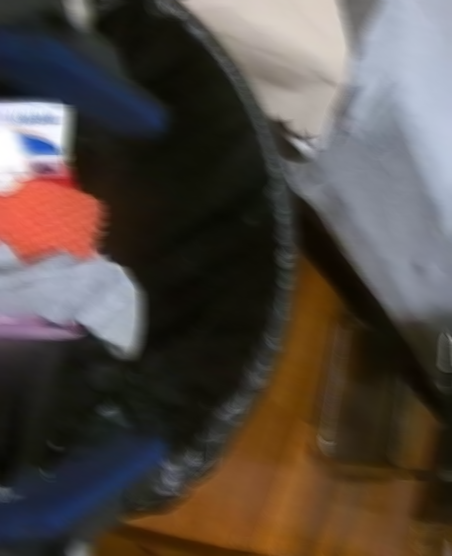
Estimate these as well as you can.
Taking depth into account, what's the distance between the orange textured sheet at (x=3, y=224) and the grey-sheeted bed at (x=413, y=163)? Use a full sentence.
A straight line from the orange textured sheet at (x=3, y=224) to the grey-sheeted bed at (x=413, y=163) would be 764 millimetres long.
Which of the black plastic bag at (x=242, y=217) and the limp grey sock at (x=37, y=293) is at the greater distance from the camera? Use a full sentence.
Looking at the black plastic bag at (x=242, y=217) and the limp grey sock at (x=37, y=293), the one further back is the black plastic bag.
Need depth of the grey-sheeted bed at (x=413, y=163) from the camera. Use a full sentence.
In this image, the depth of the grey-sheeted bed at (x=413, y=163) is roughly 775 millimetres.
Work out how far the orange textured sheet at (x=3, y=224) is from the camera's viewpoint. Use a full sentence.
Relative to the camera, the orange textured sheet at (x=3, y=224) sits at a depth of 276 millimetres.
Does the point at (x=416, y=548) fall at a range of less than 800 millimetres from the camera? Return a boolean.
false
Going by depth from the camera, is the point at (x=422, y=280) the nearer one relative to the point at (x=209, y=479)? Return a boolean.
false
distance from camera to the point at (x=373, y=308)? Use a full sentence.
The camera sees the point at (x=373, y=308) at a depth of 1317 millimetres.
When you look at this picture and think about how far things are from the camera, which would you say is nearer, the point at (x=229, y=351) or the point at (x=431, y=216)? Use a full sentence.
Between the point at (x=229, y=351) and the point at (x=431, y=216), the lens is nearest to the point at (x=229, y=351).
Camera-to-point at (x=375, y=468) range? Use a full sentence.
The camera sees the point at (x=375, y=468) at a depth of 974 millimetres.
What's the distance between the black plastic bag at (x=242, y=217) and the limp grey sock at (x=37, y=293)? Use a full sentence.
The estimated distance from the limp grey sock at (x=37, y=293) to the black plastic bag at (x=242, y=217) is 161 millimetres.
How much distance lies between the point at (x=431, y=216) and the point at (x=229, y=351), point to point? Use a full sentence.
The segment joining the point at (x=431, y=216) and the point at (x=229, y=351) has a length of 762 millimetres.
